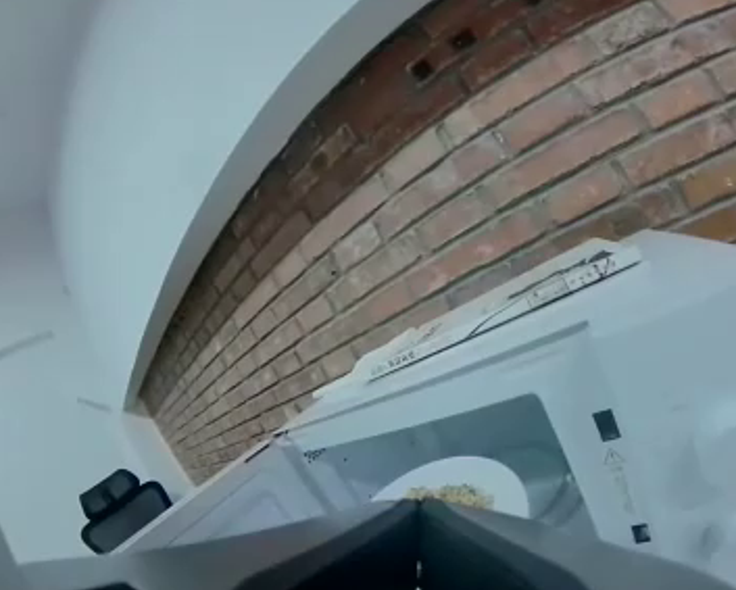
Q1. Quick one: depth of point (309, 440) in cm? A rough figure will do. Leave out the unit.
A1. 31

Q2. Find a microwave. Give the pixel, then the depth in cm.
A2. (699, 384), 9 centimeters

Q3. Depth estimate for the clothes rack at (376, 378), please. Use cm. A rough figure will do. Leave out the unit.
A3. clothes rack not found

